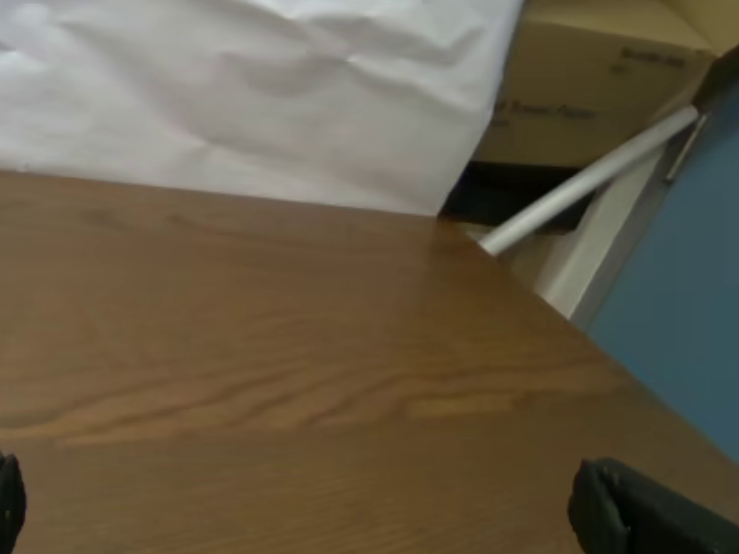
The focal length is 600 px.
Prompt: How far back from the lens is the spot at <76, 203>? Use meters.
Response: around 0.515 meters

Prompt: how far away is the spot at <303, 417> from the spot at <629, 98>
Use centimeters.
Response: around 64.4 centimeters

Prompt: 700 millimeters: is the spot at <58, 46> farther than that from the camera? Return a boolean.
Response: false

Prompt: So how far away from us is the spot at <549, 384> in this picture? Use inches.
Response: around 20.3 inches

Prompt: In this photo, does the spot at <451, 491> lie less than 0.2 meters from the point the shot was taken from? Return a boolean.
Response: false

